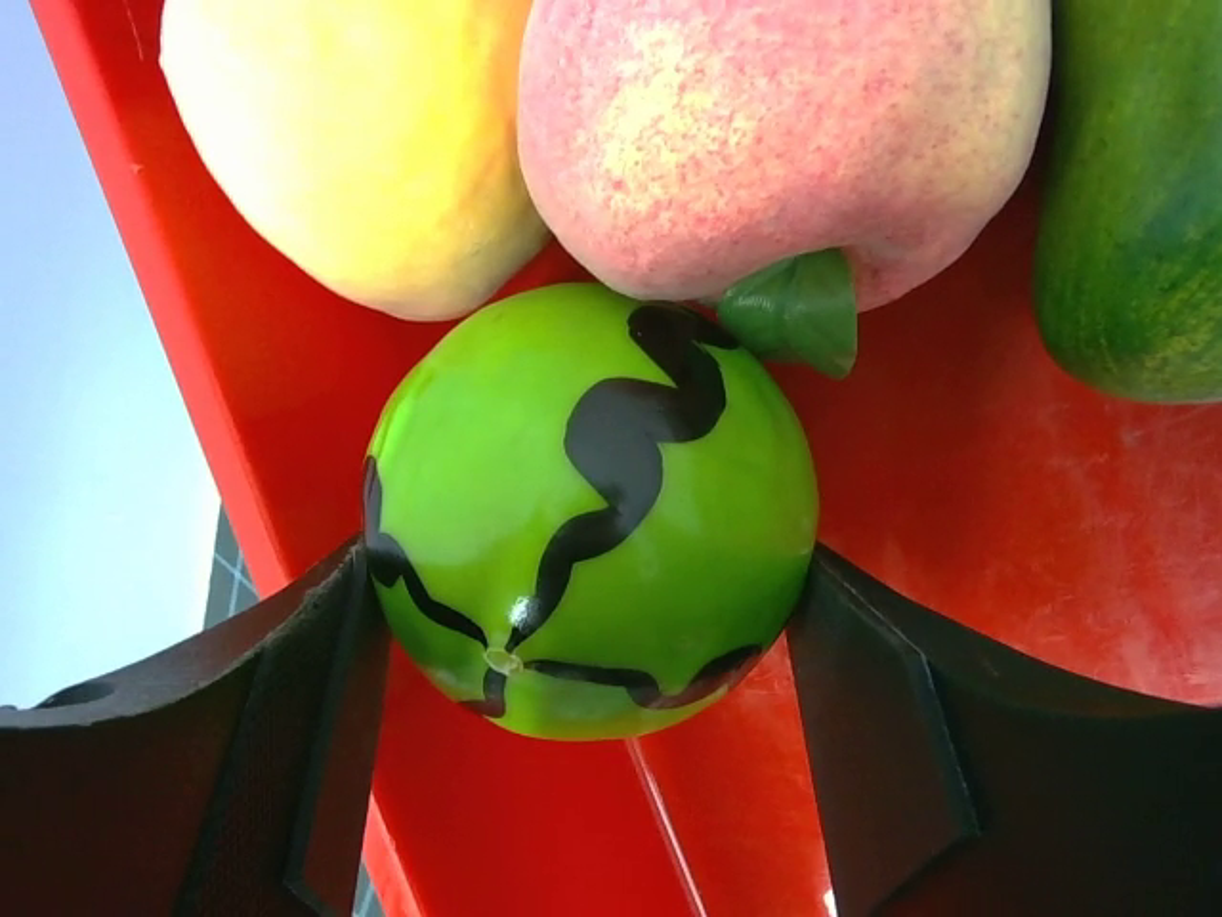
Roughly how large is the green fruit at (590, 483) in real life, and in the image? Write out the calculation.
Actual span: about 7.2 cm
Edges: (590, 285), (590, 738)
Span in the image = 738 - 285 = 453 px
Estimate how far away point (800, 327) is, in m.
0.113
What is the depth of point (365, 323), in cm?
17.5
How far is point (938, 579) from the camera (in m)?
0.156
